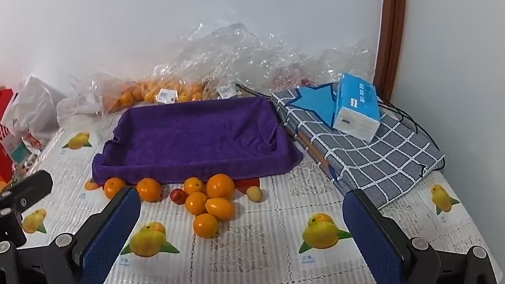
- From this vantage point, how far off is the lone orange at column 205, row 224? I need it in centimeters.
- 30.8 cm
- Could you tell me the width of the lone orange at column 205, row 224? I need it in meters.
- 0.036 m
